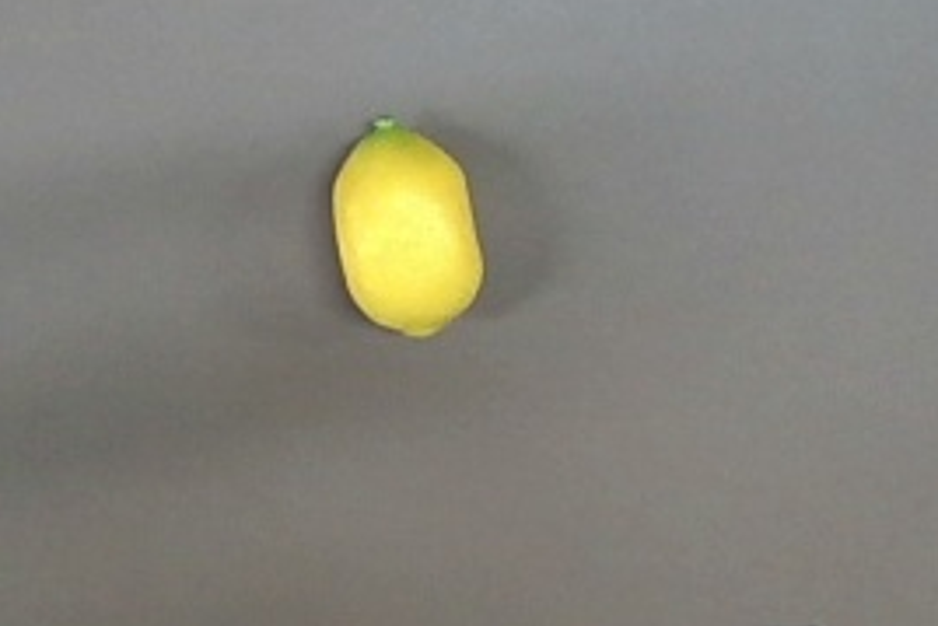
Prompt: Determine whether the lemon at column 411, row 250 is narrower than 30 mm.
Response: No.

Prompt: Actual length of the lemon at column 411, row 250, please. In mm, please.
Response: 93

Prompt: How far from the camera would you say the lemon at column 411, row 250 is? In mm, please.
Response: 545

